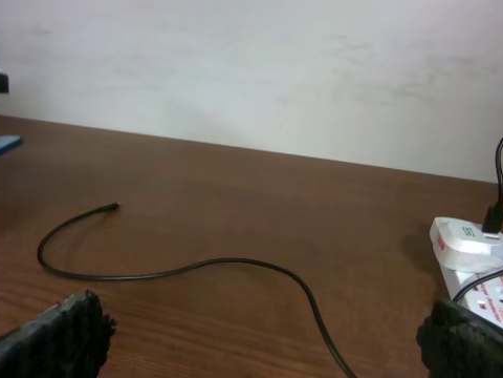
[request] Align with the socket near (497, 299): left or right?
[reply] right
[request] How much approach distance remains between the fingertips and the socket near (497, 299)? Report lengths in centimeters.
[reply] 16.8
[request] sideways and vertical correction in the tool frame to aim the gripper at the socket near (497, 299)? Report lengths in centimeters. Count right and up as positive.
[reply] 20.8, -14.9
